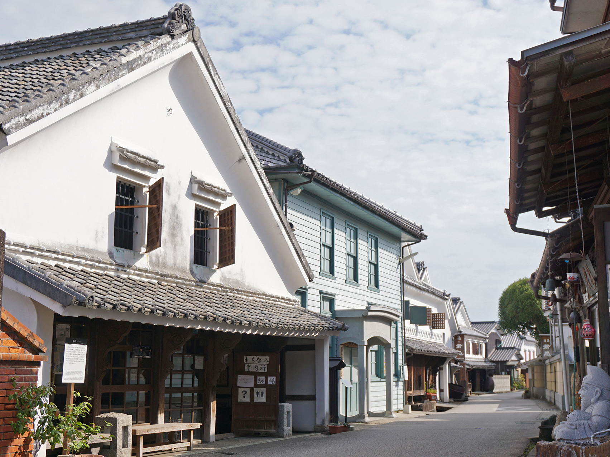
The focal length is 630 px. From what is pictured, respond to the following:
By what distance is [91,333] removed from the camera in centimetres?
1039

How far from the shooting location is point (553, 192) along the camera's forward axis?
10.1 m

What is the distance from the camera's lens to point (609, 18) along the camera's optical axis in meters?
11.0

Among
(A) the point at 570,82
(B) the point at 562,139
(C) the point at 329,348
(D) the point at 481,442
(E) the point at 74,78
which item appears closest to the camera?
(A) the point at 570,82

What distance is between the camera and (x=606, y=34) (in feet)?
18.1

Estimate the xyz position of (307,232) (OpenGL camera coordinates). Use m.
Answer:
(0.06, -0.11, -17.95)

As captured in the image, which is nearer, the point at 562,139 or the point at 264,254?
the point at 562,139

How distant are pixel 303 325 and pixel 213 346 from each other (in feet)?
6.39

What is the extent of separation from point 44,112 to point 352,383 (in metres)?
13.5

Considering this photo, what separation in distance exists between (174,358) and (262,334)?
1802 mm

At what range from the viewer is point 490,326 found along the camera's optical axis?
72972mm

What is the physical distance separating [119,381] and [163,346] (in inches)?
39.8

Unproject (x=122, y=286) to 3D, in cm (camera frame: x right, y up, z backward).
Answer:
(-290, -92, -997)

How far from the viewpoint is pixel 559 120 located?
6.81m

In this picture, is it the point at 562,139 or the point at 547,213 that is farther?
the point at 547,213

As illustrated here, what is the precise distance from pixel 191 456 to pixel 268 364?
12.1ft

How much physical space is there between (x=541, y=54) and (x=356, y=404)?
635 inches

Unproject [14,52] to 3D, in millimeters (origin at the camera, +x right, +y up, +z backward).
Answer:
(-6225, 3764, -13475)

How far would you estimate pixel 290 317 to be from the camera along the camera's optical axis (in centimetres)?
1379

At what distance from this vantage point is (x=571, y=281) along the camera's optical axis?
418 inches

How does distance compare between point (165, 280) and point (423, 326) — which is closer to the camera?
point (165, 280)

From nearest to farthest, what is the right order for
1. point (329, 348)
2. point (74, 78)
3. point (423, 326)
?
point (74, 78)
point (329, 348)
point (423, 326)

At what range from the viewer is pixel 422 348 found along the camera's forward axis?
2935 cm
